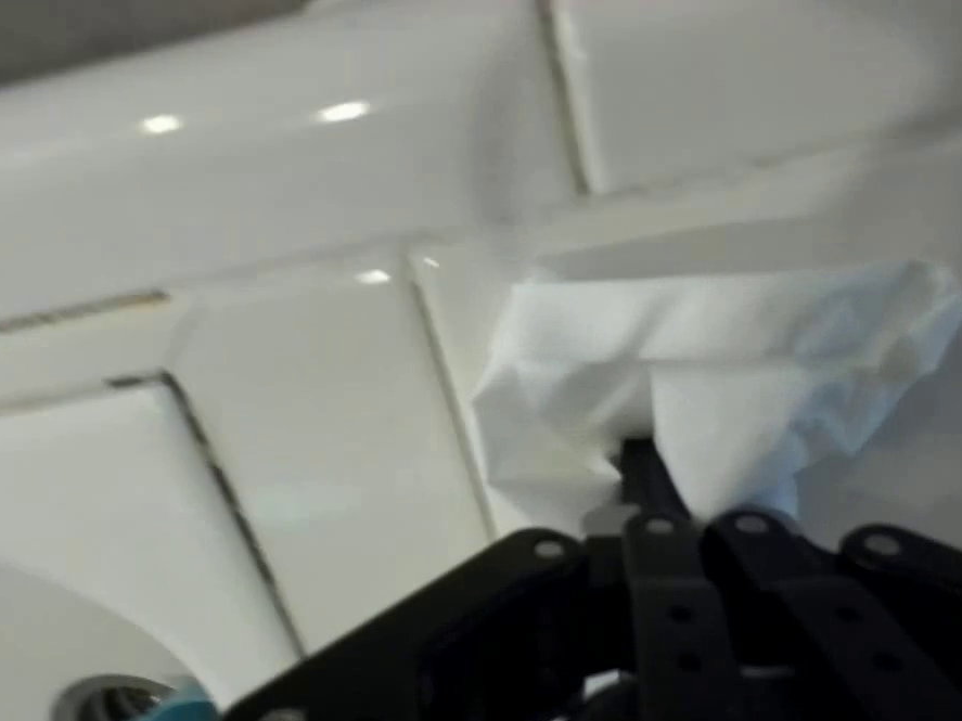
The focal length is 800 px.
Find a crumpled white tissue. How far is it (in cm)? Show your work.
Location: (745, 370)
Edges: (474, 411), (908, 388)
Span in pixels = √((908 − 474)² + (411 − 388)²) = 435 px
Actual span ≈ 8.6 cm
Depth = focal length × actual span / span in pixels = 800 × 8.6 / 435 = 15.8 cm
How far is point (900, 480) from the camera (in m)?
0.171
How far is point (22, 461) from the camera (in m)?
0.182
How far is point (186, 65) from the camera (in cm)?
14.3
